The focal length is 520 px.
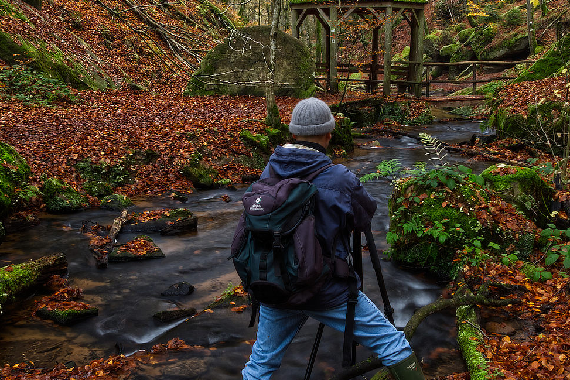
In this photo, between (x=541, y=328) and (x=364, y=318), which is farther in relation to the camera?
(x=541, y=328)

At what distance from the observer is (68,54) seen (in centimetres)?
1545

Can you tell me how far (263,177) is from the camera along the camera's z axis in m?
2.97

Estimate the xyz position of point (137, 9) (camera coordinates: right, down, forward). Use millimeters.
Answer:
(-1777, -2202, 6445)

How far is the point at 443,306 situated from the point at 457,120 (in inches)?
535

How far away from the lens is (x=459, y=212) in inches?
231

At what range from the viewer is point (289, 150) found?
2939 mm

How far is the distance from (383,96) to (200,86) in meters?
5.98

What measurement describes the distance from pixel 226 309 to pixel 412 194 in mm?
2531

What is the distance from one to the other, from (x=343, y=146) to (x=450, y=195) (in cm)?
697

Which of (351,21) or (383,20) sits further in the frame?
(351,21)

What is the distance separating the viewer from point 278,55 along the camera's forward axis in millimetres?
17106

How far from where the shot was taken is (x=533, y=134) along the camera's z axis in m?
10.9

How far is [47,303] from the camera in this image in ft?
17.8

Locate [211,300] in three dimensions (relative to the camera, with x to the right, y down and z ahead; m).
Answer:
(-0.78, 1.19, 5.73)

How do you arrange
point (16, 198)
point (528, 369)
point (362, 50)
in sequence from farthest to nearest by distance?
point (362, 50)
point (16, 198)
point (528, 369)

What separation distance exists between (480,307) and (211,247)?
374cm

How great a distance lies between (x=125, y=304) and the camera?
5600 millimetres

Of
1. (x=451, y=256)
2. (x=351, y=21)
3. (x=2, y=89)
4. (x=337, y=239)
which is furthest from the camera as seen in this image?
(x=351, y=21)

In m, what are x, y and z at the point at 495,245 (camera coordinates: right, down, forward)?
(2.27, 0.60, 5.53)

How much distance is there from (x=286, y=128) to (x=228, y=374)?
8315 millimetres

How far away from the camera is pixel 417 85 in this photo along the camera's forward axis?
1929cm

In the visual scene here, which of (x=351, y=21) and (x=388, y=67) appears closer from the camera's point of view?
(x=388, y=67)
